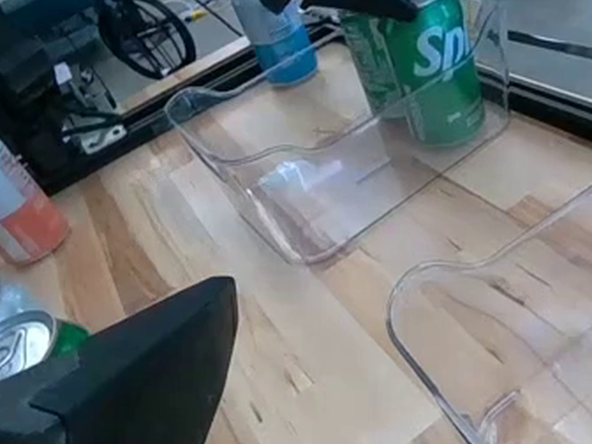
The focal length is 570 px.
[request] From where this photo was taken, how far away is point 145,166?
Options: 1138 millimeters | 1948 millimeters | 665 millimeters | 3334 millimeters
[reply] 665 millimeters
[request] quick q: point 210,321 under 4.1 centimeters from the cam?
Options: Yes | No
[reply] No
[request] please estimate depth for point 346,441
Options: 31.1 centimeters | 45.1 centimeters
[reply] 31.1 centimeters
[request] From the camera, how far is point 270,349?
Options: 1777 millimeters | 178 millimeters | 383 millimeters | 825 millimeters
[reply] 383 millimeters
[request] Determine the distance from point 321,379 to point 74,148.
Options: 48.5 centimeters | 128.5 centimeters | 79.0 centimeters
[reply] 48.5 centimeters
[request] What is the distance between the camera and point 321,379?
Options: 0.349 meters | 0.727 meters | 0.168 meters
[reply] 0.349 meters
